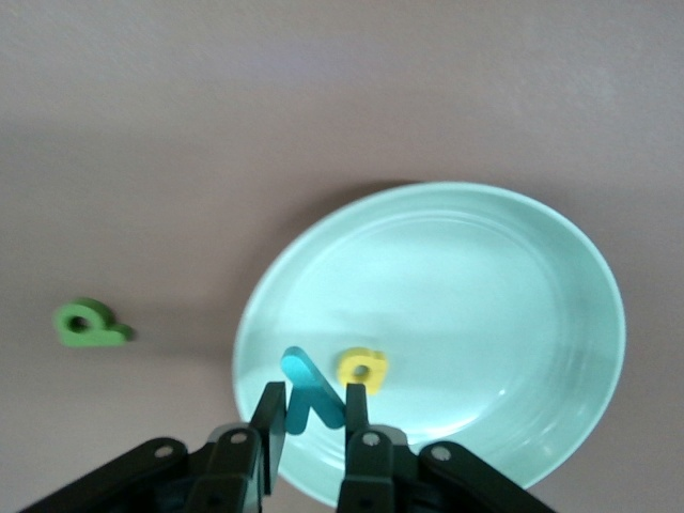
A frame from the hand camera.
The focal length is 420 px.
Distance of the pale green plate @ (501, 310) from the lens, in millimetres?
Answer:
About 223 mm
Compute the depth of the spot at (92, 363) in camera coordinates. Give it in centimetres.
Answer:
About 22.5 cm
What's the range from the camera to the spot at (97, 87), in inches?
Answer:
About 7.1 in
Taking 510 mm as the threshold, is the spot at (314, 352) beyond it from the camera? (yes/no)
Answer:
No
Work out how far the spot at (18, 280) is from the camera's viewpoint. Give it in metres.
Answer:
About 0.207 m
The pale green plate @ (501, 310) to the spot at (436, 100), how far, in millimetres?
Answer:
About 114 mm
